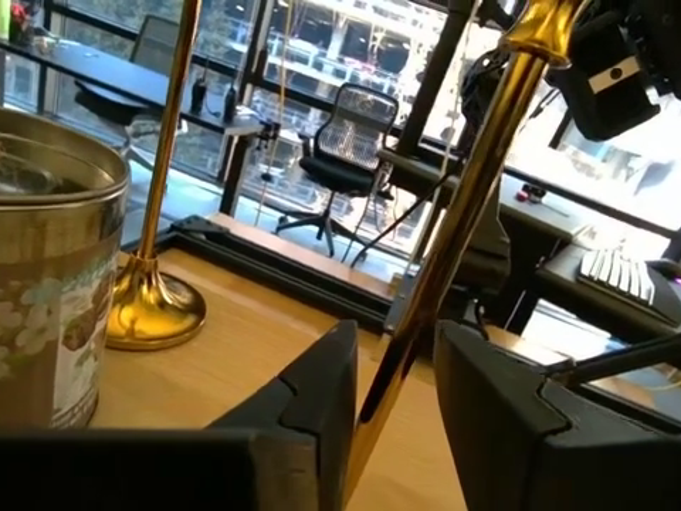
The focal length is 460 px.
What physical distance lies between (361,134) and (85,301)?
10.546 feet

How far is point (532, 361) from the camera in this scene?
60.0 centimetres

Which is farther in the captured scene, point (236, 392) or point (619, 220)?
point (619, 220)

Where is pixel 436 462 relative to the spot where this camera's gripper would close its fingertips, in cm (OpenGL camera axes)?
(2.9, -7.0, -8.9)

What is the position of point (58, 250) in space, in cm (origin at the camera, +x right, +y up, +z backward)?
(-7.1, 0.1, -11.6)

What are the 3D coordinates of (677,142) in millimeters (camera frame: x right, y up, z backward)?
(2179, 729, -2899)

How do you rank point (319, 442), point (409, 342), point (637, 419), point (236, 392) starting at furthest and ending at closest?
1. point (637, 419)
2. point (236, 392)
3. point (409, 342)
4. point (319, 442)

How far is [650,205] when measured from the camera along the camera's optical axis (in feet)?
9.948

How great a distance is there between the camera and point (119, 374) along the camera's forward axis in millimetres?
191

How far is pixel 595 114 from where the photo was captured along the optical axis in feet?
0.879

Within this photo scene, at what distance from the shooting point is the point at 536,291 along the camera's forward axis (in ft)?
2.945

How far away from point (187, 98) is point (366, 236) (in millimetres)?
1645

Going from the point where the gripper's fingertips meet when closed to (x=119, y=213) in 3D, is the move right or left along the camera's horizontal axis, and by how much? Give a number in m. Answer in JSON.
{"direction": "left", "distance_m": 0.078}

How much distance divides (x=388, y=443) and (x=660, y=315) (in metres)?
0.816

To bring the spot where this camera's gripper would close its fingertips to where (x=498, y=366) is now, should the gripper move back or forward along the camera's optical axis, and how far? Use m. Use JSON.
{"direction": "back", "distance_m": 0.031}

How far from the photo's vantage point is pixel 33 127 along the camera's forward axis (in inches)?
5.79

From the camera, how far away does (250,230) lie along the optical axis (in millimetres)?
773

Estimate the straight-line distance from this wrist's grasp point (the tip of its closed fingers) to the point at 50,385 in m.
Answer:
0.098

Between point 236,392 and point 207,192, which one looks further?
point 207,192

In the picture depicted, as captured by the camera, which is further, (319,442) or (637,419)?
(637,419)

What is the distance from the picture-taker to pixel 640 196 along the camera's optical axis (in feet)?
9.984

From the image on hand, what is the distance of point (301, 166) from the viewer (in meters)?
3.062

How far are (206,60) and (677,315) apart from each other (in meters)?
3.329

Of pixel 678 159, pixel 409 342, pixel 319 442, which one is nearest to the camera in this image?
pixel 319 442

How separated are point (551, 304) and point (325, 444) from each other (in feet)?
3.039

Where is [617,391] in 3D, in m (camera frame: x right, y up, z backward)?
(0.387, -0.189, -0.625)

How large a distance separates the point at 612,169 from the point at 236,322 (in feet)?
11.349
